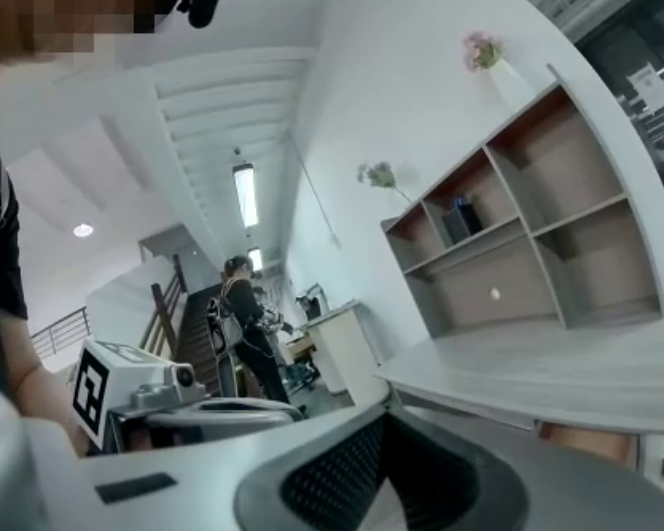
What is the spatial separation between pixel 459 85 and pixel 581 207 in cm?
48.7

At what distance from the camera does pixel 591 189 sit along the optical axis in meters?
0.322

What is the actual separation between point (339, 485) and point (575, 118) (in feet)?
2.260

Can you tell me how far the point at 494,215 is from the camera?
0.577m

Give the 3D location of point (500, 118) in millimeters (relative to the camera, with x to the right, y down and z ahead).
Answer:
(413, -400, 477)

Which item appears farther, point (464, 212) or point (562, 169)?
point (464, 212)

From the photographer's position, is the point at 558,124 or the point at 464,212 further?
the point at 464,212

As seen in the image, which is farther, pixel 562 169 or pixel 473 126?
pixel 473 126

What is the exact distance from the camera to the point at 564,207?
0.390 m

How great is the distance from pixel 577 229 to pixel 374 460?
634 mm

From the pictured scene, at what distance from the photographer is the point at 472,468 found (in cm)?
4.9

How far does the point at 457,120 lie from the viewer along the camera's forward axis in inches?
23.46

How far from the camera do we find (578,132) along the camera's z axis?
1.022ft

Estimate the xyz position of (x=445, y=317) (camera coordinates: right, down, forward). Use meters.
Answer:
(0.432, 0.200, 0.843)

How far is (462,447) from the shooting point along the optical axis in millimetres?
57

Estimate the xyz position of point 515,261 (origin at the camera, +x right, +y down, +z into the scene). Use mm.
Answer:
(504, -20, 546)

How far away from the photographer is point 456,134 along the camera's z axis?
615mm

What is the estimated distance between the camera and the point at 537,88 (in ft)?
1.128

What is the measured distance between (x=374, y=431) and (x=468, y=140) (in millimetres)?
758

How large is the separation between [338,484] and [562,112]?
0.699 metres
